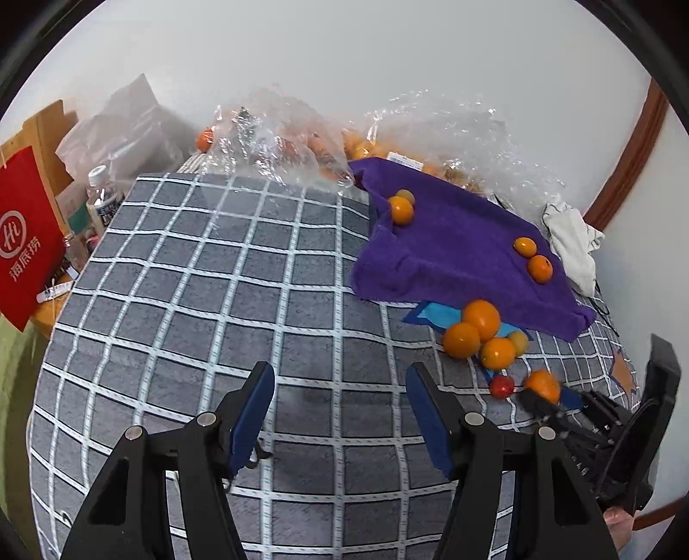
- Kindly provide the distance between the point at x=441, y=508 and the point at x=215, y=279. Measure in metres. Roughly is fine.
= 0.24
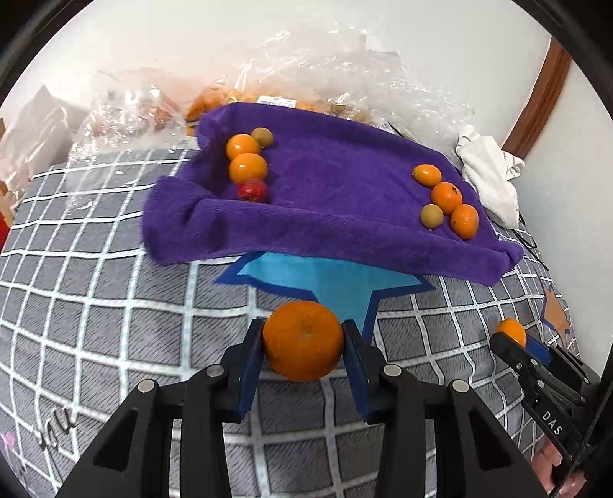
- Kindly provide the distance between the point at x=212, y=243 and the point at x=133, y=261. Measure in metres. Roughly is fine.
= 0.06
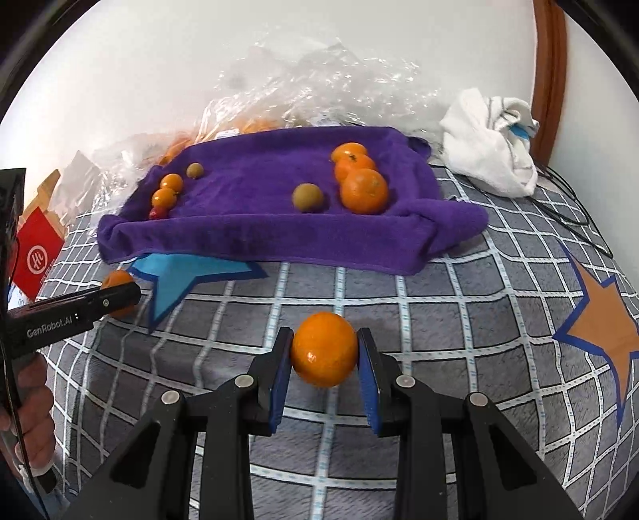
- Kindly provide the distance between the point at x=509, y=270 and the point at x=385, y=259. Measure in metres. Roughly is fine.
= 0.11
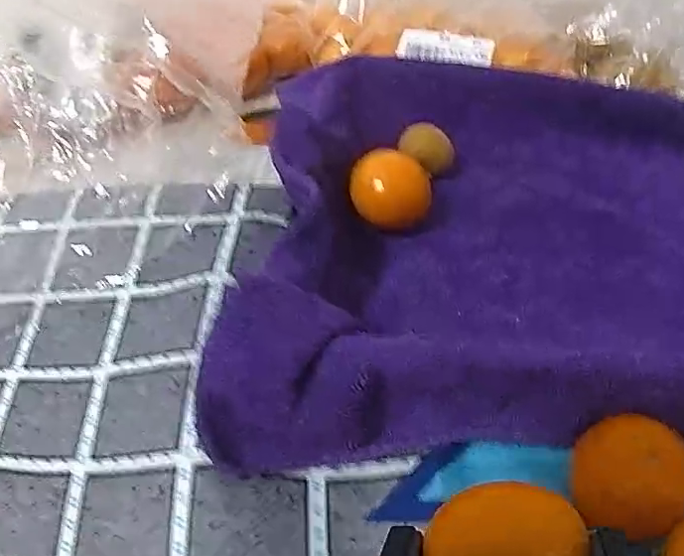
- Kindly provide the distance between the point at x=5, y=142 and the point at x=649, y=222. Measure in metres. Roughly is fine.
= 0.33
